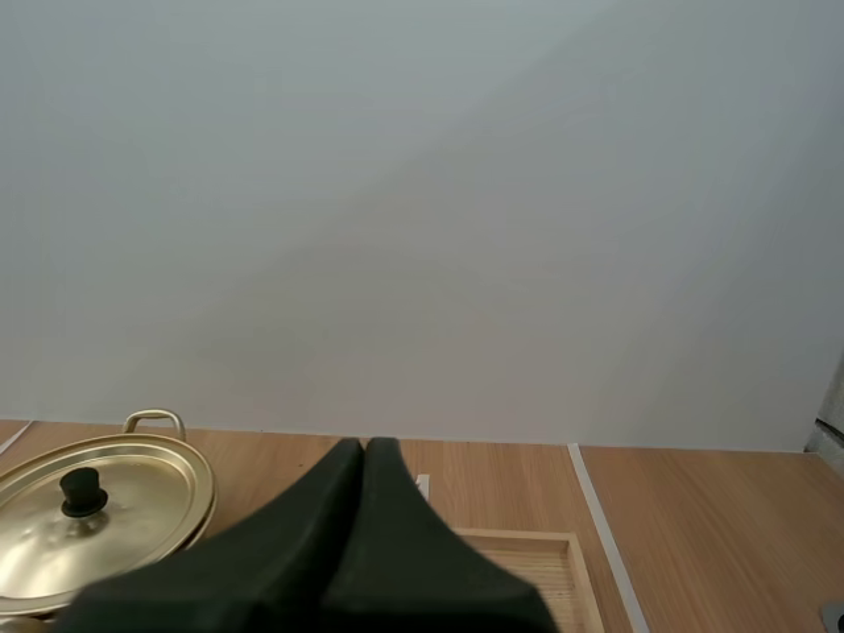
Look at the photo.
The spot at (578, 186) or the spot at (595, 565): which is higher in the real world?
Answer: the spot at (578, 186)
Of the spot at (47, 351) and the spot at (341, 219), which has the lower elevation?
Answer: the spot at (47, 351)
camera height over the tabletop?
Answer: 35.2 centimeters
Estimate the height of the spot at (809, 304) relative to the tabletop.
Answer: 17.5 centimeters
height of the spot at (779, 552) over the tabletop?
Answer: 0.0 centimeters
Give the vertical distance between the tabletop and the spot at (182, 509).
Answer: 7.0 centimeters
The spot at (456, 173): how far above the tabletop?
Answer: 29.1 centimeters
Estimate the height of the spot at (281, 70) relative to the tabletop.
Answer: 37.2 centimeters
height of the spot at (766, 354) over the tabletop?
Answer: 11.9 centimeters
